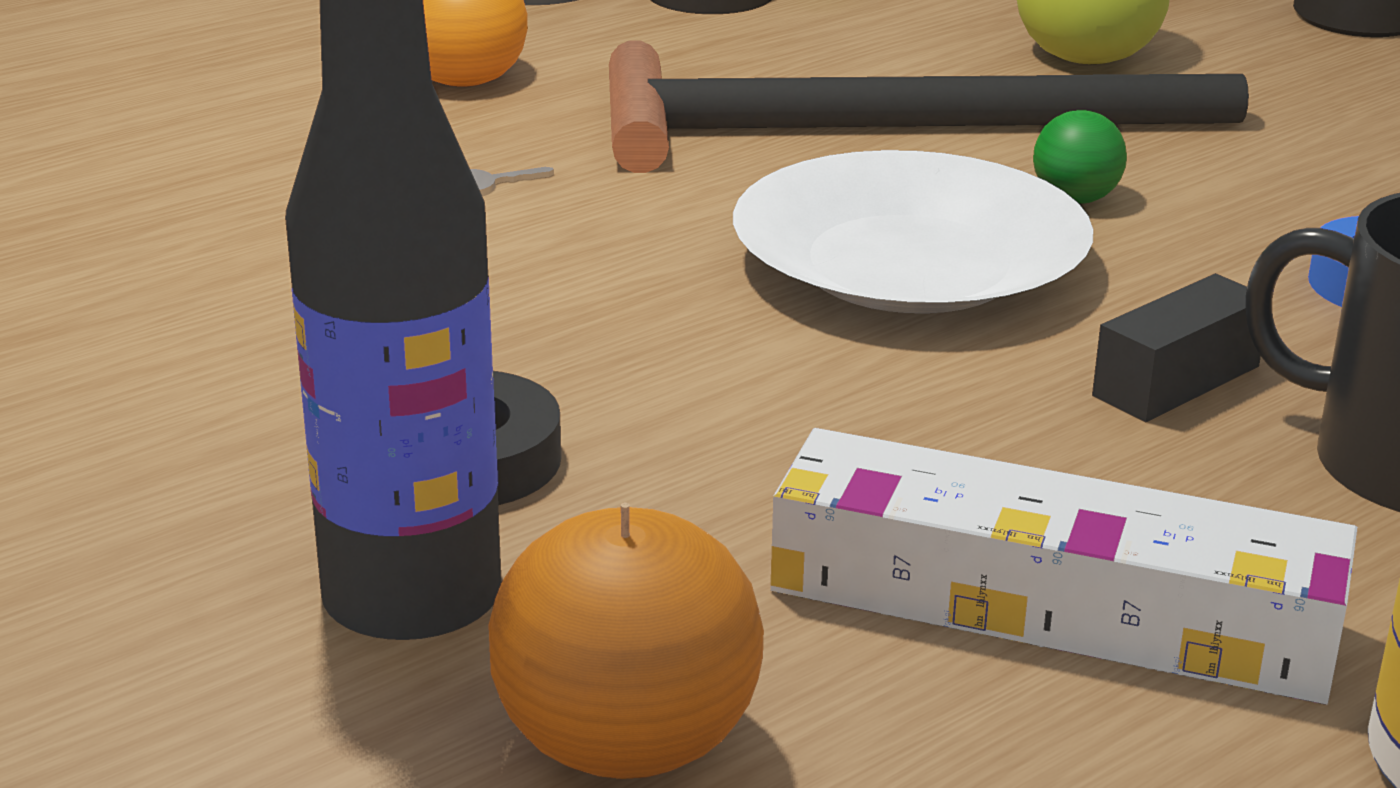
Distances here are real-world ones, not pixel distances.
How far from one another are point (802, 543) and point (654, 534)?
0.102 meters

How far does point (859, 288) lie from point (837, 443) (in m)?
0.191

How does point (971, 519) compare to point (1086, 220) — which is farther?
point (1086, 220)

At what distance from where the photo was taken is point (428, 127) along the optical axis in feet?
2.007

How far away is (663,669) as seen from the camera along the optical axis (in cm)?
57.8

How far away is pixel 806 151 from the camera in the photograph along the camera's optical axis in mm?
1031

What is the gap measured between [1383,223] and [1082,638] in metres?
0.212

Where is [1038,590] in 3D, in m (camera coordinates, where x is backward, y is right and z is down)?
(-0.668, 0.107, 0.062)

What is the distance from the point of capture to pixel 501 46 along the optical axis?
42.26 inches

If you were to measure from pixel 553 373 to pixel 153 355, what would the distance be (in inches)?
6.34

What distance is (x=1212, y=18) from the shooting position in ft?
3.957

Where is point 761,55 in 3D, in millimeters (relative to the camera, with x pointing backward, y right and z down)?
(-1146, 33, -184)

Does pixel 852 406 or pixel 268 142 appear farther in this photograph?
pixel 268 142

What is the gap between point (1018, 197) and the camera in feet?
3.110

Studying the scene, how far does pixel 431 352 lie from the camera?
631 millimetres

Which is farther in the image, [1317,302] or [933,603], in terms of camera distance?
[1317,302]

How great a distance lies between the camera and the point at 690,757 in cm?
60.1

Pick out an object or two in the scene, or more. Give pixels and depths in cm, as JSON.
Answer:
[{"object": "ball", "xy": [1081, 155], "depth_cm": 95.2}, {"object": "hammer", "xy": [892, 101], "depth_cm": 104.1}]
